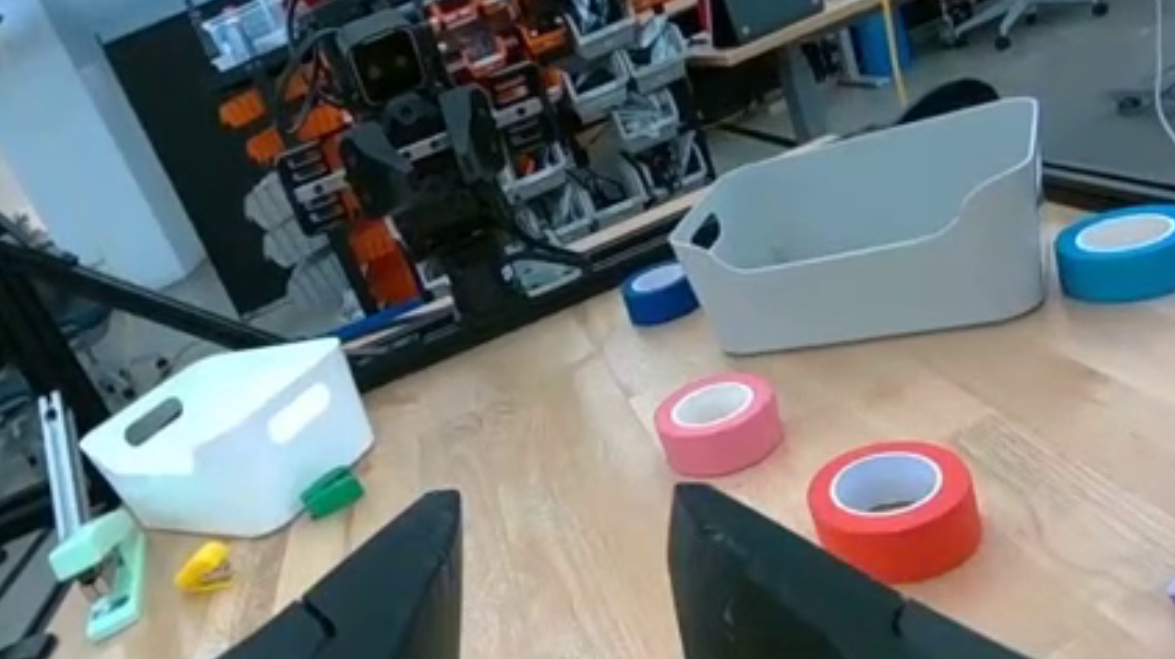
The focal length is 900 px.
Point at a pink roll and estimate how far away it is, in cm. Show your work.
Location: (721, 430)
Edge pixels: (664, 443), (777, 406)
Size in pixels = √((777 − 664)² + (443 − 406)²) = 119 px
Actual size ≈ 5.9 cm
Distance from the camera = focal length × actual size ÷ size in pixels = 900 × 5.9 ÷ 119 = 44.6 cm
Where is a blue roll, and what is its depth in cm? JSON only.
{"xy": [1132, 256], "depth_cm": 43.0}
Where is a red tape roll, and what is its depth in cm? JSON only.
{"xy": [893, 491], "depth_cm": 35.2}
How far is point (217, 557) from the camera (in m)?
0.553
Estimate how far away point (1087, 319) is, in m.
0.439
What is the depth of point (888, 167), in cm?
57.3
